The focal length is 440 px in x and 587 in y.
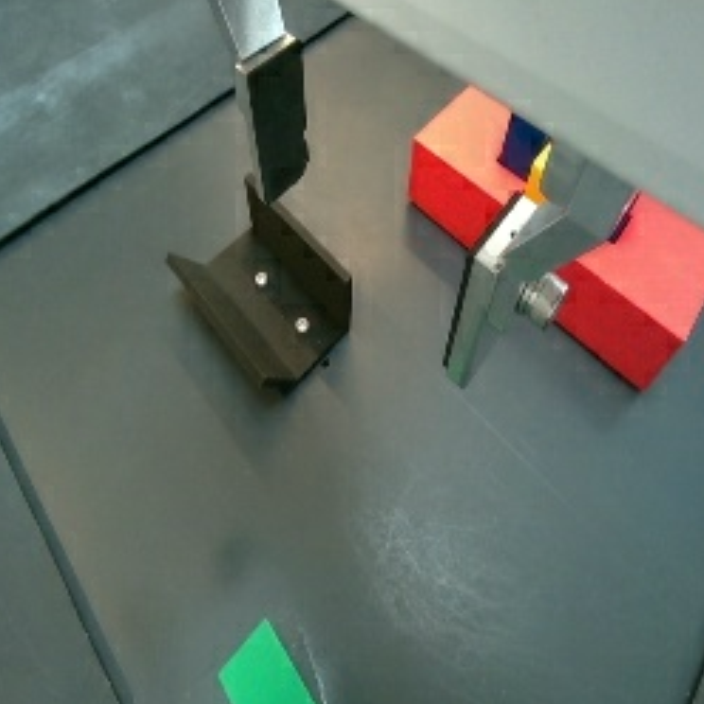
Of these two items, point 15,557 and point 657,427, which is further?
point 657,427

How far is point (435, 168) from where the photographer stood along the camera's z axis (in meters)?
0.381

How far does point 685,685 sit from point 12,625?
1.242 feet

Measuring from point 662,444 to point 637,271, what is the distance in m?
0.096

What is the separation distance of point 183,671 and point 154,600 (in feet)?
0.123

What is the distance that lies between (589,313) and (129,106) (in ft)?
1.471

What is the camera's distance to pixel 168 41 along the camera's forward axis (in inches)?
17.87

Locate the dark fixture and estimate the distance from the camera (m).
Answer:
(273,302), 0.363 m

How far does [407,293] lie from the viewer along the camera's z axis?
0.377 m

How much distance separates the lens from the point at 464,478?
0.310 meters

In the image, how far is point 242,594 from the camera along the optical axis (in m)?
0.275

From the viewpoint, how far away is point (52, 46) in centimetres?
40.4

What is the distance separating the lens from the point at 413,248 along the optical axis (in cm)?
40.0

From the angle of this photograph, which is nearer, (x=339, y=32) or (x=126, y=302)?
(x=126, y=302)

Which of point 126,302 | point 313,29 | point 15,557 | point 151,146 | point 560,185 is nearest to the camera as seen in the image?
point 560,185

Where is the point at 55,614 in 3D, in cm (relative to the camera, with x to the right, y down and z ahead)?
(-17.0, 11.3, 24.8)

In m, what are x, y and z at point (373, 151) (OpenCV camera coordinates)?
(0.022, -0.155, 0.456)

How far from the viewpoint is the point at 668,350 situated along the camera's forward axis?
30.7 cm
